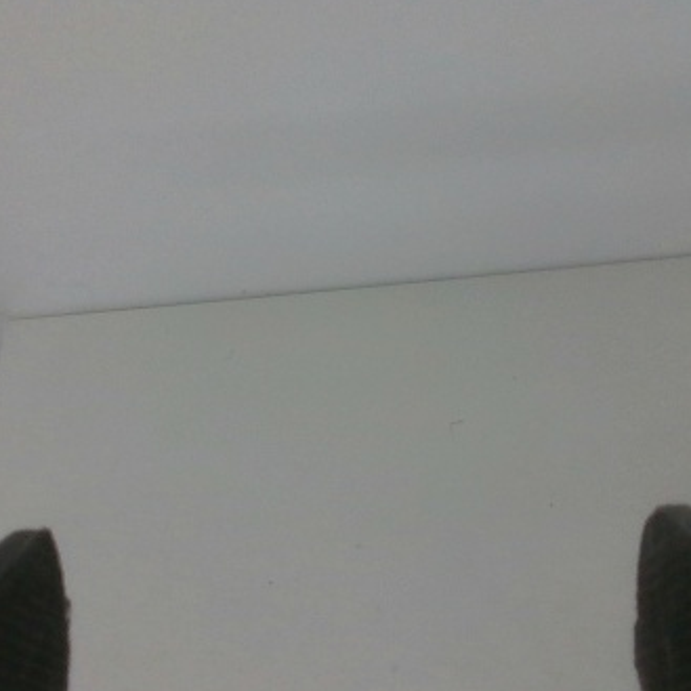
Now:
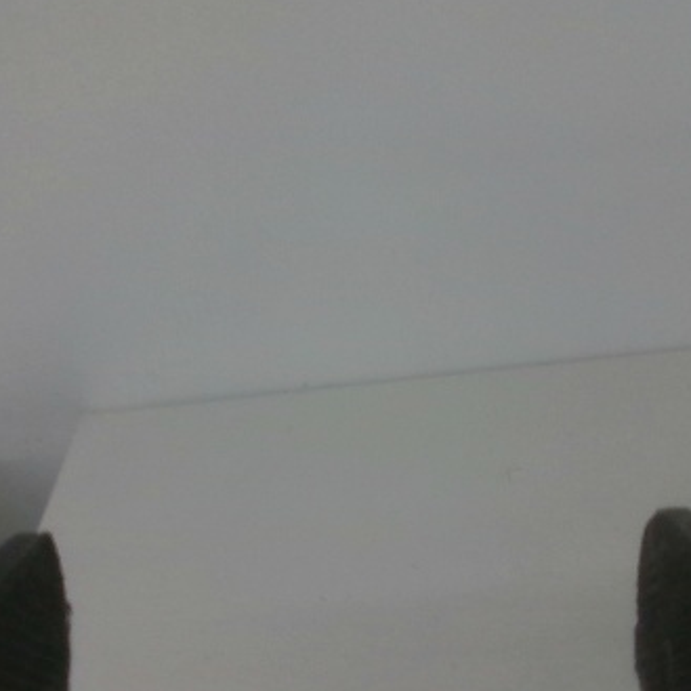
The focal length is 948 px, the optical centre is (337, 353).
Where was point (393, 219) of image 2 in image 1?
[340, 144]
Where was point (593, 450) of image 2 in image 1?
[539, 393]
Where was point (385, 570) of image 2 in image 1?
[337, 544]
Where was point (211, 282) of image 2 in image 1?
[137, 205]
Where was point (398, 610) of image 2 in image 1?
[350, 594]
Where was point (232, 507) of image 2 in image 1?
[179, 457]
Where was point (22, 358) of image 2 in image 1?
out of view
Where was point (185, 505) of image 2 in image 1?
[131, 453]
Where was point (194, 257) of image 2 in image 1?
[116, 182]
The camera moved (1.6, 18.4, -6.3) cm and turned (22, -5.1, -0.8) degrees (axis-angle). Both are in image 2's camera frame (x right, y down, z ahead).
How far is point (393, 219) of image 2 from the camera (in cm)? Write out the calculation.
Match in image 1: (340, 144)
Lens distortion: small
Corrected for the turn = (340, 144) rotated by (-22, 5.1, 0.8) degrees = (426, 514)
Parallax in y = 514 - 219 = 295 px
Pixels from centre = 514 - 353 = 161 px
Depth = (focal length · move down - pixels from centre · move ahead) / parallax = (948 · 18.4 - 161 · (-6.3)) / 295 = (17443.2 - (-1014.3)) / 295 = 18457.5 / 295 = 62.6 cm
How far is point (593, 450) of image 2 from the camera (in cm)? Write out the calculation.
Match in image 1: (539, 393)
Lens distortion: small
Corrected for the turn = (539, 393) rotated by (-22, 5.1, 0.8) degrees = (652, 794)
Parallax in y = 794 - 450 = 344 px
Pixels from centre = 794 - 353 = 441 px
Depth = (focal length · move down - pixels from centre · move ahead) / parallax = (948 · 18.4 - 441 · (-6.3)) / 344 = (17443.2 - (-2778.3)) / 344 = 20221.5 / 344 = 58.8 cm
